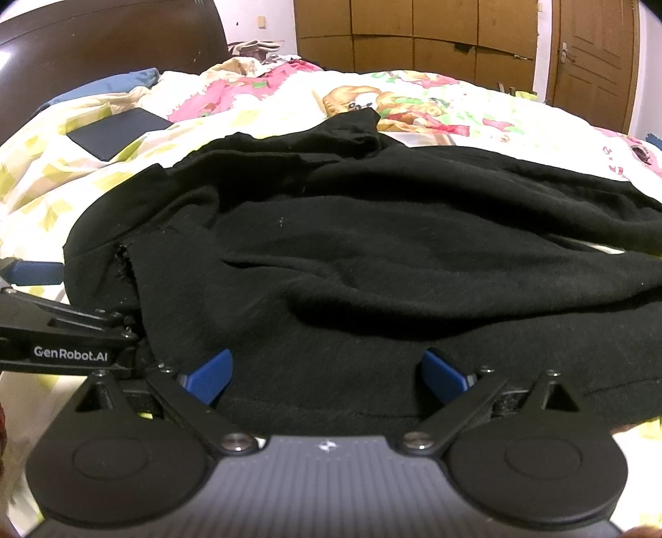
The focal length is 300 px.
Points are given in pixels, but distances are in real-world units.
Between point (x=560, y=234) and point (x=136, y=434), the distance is 29.7 cm.
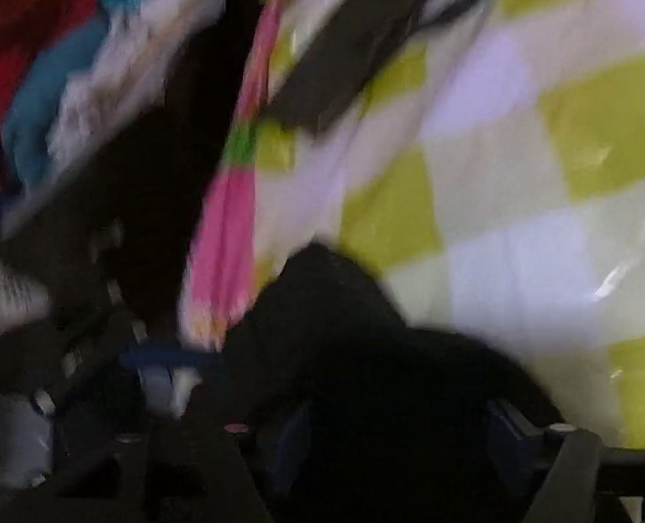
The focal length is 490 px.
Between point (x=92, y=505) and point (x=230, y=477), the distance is 2.3 cm.
